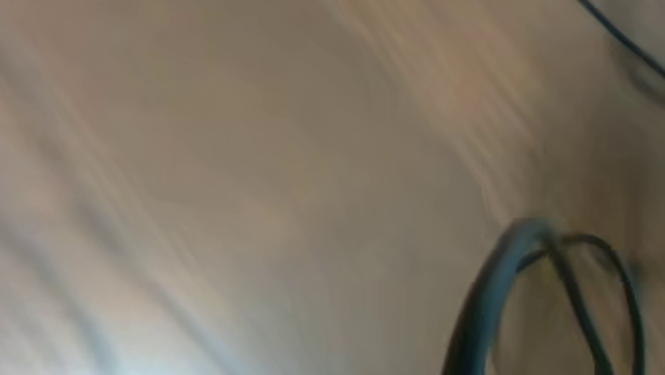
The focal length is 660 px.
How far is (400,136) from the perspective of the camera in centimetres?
41.9

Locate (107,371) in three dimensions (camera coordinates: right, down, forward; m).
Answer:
(-0.126, 0.105, 0.381)

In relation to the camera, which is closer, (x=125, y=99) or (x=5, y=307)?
(x=5, y=307)

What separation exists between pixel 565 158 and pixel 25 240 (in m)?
0.331

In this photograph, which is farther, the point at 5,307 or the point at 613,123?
the point at 613,123

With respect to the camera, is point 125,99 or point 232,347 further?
point 125,99

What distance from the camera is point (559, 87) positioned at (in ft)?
1.409

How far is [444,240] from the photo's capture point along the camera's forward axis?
40.2 cm

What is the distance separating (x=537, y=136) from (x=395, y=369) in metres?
0.176

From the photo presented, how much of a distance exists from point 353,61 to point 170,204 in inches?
5.69

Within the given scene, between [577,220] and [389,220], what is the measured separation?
0.399 ft

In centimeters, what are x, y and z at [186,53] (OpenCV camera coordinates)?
(-8.8, -8.1, 43.1)

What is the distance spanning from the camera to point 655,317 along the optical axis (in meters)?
0.390

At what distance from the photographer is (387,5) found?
17.41 inches

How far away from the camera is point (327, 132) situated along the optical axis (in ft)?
1.375

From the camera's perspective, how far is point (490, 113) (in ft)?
1.391

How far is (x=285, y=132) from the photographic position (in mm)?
419

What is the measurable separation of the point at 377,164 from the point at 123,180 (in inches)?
5.96

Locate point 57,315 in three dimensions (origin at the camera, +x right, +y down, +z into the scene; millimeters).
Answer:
(-154, 74, 389)

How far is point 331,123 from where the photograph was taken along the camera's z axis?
0.420 metres

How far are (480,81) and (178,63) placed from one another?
190 mm
